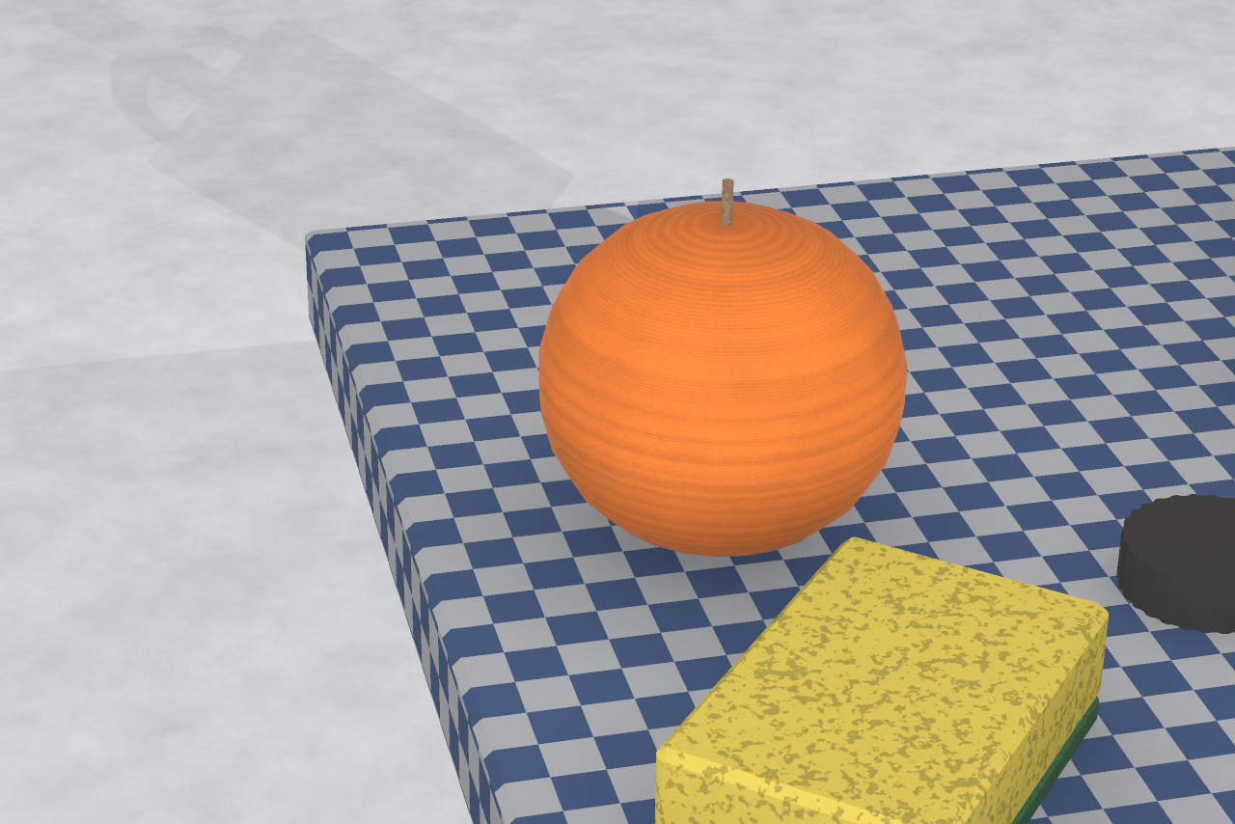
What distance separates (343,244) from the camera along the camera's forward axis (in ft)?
2.548

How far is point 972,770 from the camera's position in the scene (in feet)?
1.682

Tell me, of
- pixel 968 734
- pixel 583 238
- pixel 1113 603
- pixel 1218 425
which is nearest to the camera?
pixel 968 734

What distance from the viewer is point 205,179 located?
260.5cm

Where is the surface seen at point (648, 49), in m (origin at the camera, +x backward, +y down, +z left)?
(-2.911, -0.380, -0.033)

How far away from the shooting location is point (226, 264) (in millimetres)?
2444

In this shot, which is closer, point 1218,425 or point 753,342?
point 753,342

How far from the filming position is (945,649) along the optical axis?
1.798 feet

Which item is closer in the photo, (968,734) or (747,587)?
(968,734)

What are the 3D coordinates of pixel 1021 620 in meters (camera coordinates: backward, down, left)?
(-0.558, 0.042, -0.081)

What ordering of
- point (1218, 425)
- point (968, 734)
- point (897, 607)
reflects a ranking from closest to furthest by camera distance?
point (968, 734) → point (897, 607) → point (1218, 425)

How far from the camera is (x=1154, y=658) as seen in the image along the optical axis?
1.958 feet

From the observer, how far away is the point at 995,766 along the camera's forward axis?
1.691 feet

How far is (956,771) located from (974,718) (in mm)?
18

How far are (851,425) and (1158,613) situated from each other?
0.266ft

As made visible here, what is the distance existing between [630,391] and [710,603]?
0.182 feet

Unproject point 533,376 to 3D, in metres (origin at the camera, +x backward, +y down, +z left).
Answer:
(-0.708, -0.009, 0.022)

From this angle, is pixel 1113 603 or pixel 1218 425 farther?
pixel 1218 425

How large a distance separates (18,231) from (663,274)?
1987 millimetres

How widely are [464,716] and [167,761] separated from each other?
4.085 ft

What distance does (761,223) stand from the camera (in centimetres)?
61.0

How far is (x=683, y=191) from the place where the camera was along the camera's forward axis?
8.503 ft
